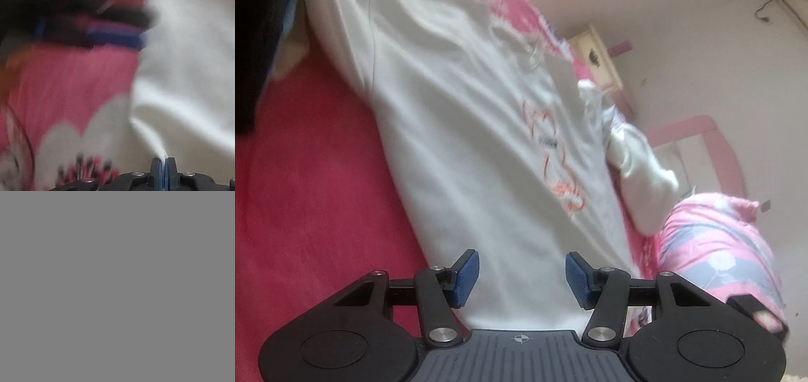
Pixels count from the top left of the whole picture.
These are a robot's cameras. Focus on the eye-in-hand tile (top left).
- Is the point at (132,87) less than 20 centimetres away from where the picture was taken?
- no
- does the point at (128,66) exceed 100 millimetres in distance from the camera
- yes
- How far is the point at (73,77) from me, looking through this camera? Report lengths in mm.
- I'd estimate 312 millimetres.
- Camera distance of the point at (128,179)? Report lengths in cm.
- 9.6 centimetres or so.
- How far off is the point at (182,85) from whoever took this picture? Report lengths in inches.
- 8.9 inches, roughly.
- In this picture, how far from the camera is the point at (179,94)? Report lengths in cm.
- 22.4 centimetres from the camera.
